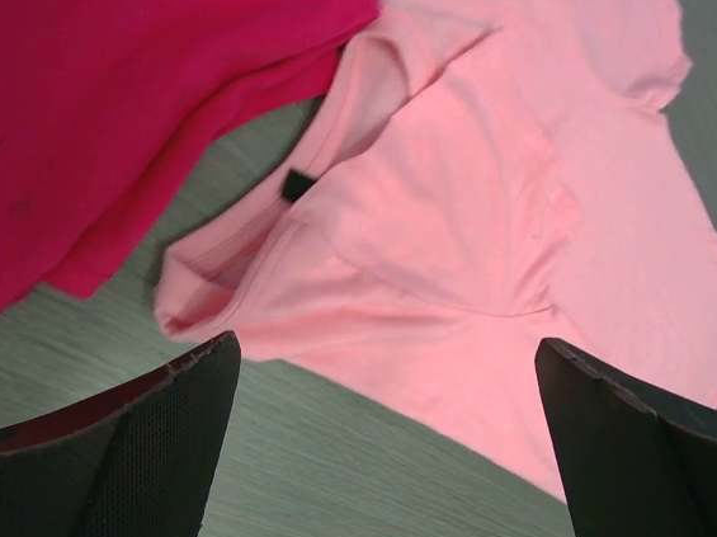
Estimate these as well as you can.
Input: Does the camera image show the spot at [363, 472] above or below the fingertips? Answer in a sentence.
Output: In the camera image, the spot at [363, 472] is below the fingertips.
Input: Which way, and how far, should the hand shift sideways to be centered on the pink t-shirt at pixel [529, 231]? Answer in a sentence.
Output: The horizontal offset in the image from the tool tip to the pink t-shirt at pixel [529, 231] is 9.5 centimetres to the right.
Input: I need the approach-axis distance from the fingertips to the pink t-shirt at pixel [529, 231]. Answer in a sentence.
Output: Along the gripper's pointing direction, the pink t-shirt at pixel [529, 231] lies ahead of the fingertips by 17.3 centimetres.
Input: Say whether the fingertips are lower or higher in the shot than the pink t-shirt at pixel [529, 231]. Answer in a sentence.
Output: In the shot, the fingertips appear lower than the pink t-shirt at pixel [529, 231].
